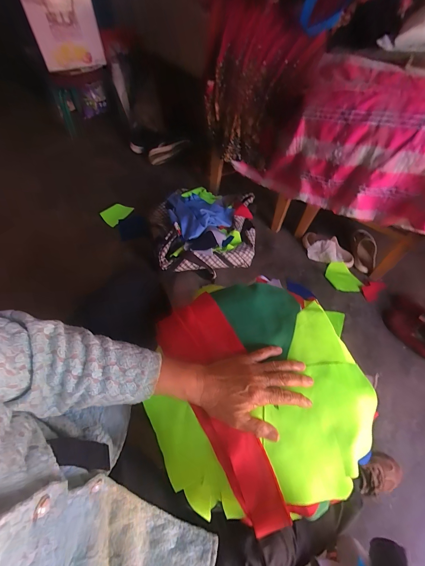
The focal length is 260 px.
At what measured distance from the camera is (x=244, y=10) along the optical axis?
2.298 feet

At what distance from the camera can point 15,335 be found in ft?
0.892

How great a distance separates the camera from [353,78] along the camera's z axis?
63.8 cm

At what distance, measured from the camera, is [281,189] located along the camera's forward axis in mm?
935

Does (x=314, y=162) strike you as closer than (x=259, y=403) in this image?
No

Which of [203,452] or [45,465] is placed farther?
[203,452]

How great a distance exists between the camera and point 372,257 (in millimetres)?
1069

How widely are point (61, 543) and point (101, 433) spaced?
0.475ft

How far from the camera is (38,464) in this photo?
0.815 ft

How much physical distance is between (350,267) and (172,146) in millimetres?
943

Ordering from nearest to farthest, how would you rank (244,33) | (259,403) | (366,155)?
(259,403), (366,155), (244,33)

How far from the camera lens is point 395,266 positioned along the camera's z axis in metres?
0.950

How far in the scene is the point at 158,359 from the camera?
35.1 centimetres

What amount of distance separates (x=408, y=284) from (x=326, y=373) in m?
0.809

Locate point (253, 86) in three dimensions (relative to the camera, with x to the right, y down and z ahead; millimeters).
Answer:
(120, -573, 757)

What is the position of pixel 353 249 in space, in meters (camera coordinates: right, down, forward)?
(0.610, -0.144, 1.127)

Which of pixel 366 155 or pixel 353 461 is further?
pixel 366 155

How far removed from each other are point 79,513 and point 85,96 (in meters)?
1.543

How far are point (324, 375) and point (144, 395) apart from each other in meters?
0.264

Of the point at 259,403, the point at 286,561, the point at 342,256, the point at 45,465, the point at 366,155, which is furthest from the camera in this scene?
the point at 342,256

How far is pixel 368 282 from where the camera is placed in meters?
1.046

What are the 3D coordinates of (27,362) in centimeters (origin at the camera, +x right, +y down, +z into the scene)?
(-19.4, 8.3, 27.3)

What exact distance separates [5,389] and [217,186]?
41.62 inches
